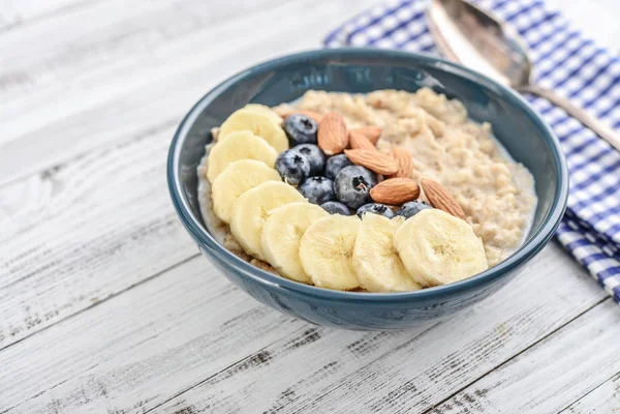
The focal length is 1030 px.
Of the almond seen at (373, 160) and the bowl rim seen at (365, 296), the object with the longer maximum extent is the bowl rim.
The blueberry seen at (353, 185) is roughly 0.016 m across.
A grasp on the banana slice seen at (439, 248) requires a jaw opening of about 0.035 m.
